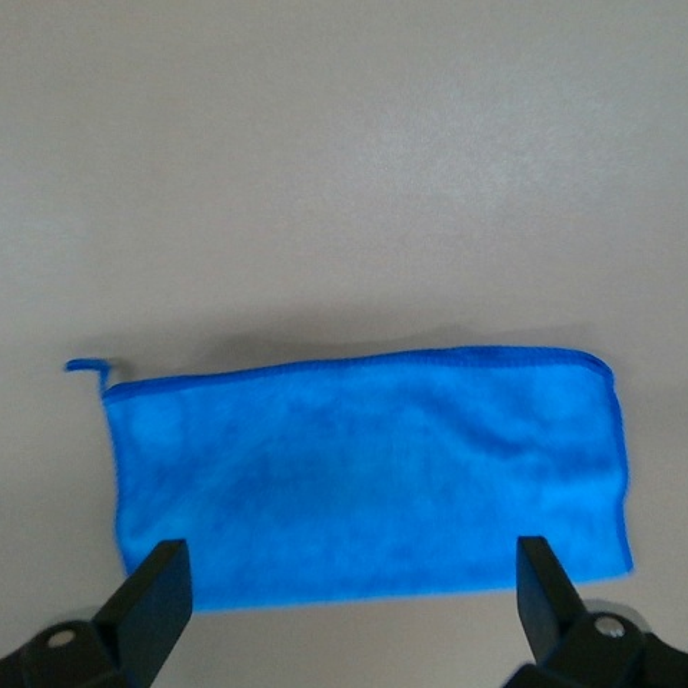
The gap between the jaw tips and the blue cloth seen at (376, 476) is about 15.4 cm.
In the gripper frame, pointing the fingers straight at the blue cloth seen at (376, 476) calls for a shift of 0.4 cm right and 3.2 cm down.
